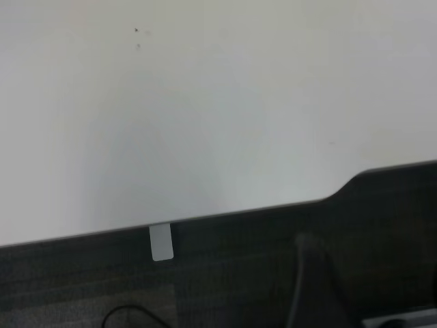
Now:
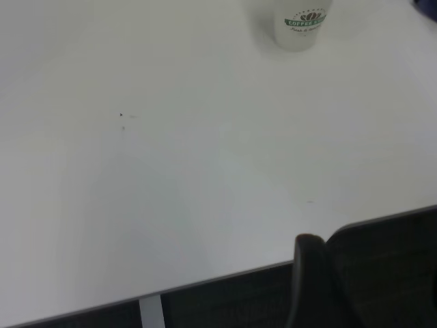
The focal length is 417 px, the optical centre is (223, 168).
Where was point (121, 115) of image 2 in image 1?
[134, 30]
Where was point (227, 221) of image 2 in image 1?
[241, 156]
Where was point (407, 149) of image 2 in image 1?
out of view
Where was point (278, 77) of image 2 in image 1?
out of view
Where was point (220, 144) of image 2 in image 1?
[240, 72]
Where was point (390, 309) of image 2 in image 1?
[389, 239]
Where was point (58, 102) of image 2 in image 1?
[66, 10]
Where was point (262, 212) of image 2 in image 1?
[279, 150]
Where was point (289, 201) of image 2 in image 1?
[308, 140]
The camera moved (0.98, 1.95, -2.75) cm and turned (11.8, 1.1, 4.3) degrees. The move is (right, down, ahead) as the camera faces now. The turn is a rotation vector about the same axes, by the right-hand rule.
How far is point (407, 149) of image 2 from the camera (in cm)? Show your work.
Same point in image 1: out of view, so can't triangulate
Estimated depth ≈ 53.5 cm
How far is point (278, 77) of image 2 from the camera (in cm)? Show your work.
Same point in image 1: out of view, so can't triangulate
Estimated depth ≈ 58.5 cm
